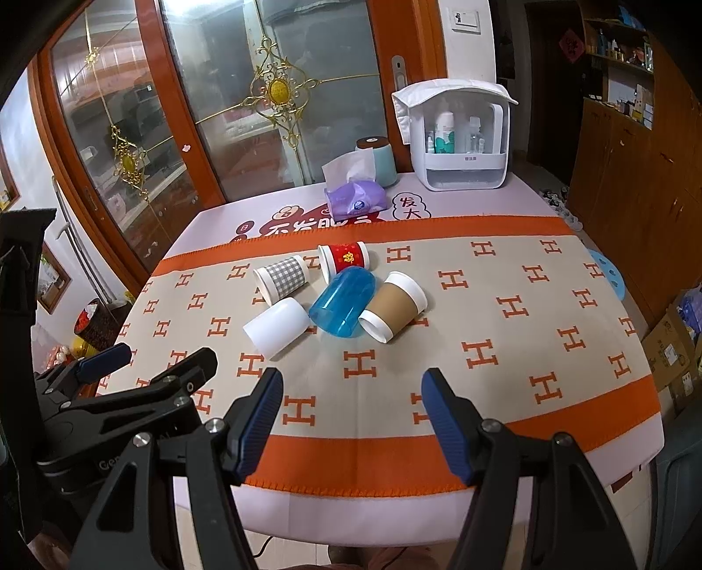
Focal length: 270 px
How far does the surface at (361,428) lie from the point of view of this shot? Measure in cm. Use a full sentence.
From where the picture was taken, the surface at (361,428) is about 30.8 centimetres away.
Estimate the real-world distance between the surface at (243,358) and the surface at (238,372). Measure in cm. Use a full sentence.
The distance from the surface at (243,358) to the surface at (238,372) is 2.6 centimetres.
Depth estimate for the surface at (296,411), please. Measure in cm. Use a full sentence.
The camera sees the surface at (296,411) at a depth of 33.5 centimetres.
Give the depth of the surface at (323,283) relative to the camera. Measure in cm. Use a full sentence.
In this image, the depth of the surface at (323,283) is roughly 48.4 centimetres.
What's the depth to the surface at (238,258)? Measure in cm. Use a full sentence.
The camera is separated from the surface at (238,258) by 58.6 centimetres.
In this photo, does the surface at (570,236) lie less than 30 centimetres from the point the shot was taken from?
No.
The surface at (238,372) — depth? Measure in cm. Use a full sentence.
The z-distance from the camera to the surface at (238,372) is 38.7 centimetres.
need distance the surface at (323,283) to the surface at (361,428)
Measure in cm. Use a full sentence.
The 3D distance between the surface at (323,283) and the surface at (361,428) comes to 26.7 centimetres.
